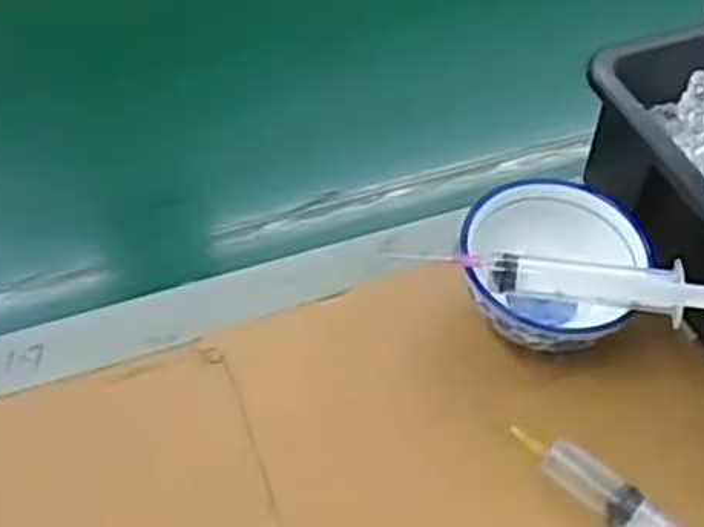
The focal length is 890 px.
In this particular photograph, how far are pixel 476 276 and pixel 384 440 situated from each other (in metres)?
0.093

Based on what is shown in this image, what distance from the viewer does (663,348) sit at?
19.17 inches

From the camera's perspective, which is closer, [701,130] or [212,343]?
[212,343]

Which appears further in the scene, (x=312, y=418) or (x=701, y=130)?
(x=701, y=130)

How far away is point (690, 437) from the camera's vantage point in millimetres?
452

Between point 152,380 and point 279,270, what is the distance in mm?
91

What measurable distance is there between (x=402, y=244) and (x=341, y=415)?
0.128 meters

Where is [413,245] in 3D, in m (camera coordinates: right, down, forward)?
(0.037, -0.011, 0.535)

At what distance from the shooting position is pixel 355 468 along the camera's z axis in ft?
1.411

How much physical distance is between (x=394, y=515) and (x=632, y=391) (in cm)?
14.7

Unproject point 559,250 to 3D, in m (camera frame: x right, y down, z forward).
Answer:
(0.114, -0.007, 0.488)

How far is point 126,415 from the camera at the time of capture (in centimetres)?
45.6

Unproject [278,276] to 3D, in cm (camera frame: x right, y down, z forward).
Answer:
(-4.0, 0.7, 49.5)

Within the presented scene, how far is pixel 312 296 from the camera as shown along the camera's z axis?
0.494 meters

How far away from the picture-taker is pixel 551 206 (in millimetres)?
492

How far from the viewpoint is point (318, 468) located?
0.432m

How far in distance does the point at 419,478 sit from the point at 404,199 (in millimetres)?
193

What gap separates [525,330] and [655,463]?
94 mm

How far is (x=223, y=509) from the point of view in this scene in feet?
1.403

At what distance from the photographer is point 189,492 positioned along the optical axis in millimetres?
436
